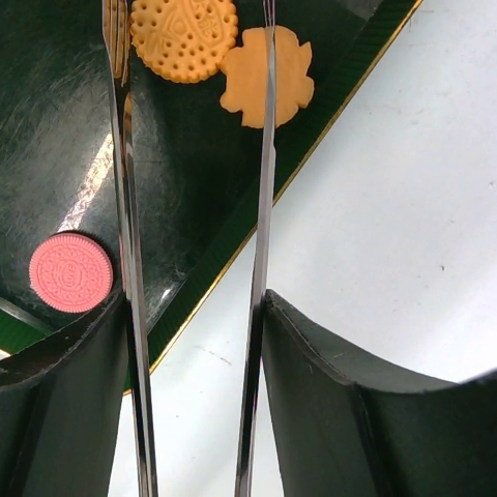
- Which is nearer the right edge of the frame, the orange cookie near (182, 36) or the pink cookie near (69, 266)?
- the orange cookie
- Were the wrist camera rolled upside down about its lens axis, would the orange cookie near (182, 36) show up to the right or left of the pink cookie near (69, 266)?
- left
